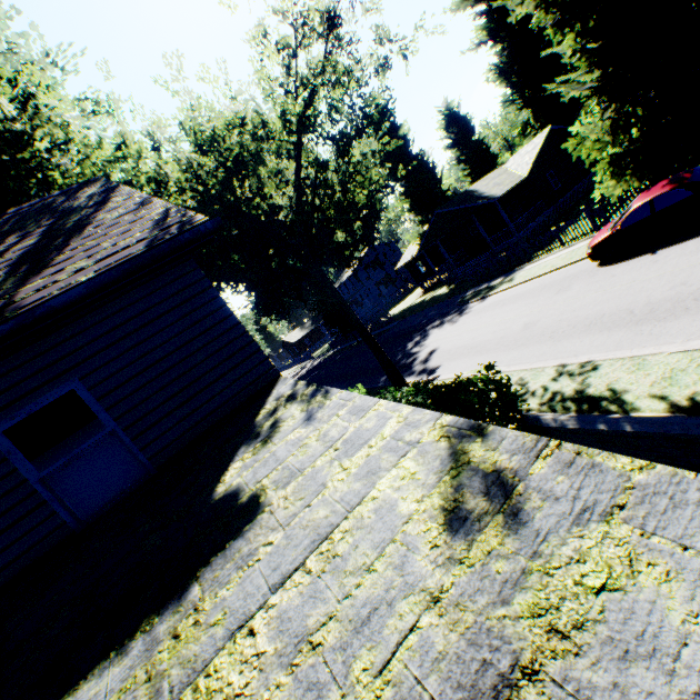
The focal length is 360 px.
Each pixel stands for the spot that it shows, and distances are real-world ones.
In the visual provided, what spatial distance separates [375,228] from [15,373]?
46219 millimetres

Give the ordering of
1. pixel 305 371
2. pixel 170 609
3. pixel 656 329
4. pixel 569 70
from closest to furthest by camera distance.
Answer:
pixel 170 609, pixel 656 329, pixel 569 70, pixel 305 371

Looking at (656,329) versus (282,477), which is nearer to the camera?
(282,477)

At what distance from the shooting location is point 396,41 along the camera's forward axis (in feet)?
33.5

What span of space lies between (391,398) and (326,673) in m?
8.95

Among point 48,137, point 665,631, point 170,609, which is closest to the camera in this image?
point 665,631

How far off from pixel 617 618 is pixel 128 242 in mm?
6210

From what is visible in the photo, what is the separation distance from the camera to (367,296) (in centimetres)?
6180

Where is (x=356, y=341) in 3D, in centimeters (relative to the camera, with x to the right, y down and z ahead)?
(79, -104, 4500)

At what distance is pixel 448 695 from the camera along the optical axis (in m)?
1.14

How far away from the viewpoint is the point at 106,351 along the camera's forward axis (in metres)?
4.68

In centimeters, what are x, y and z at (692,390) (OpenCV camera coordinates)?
(592, 70, 610)

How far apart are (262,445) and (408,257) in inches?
1773

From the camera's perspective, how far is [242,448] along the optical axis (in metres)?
3.84

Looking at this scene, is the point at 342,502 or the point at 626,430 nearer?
the point at 342,502

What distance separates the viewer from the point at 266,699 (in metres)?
1.44

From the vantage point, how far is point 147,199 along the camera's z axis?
6766 mm

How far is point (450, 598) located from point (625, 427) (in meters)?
5.55

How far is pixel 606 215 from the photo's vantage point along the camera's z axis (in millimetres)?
17752

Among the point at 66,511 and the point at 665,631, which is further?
the point at 66,511

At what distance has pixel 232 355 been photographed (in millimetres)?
5273

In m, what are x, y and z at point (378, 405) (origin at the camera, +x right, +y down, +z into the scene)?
(0.25, 0.48, 3.07)

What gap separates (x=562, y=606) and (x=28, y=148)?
1540cm
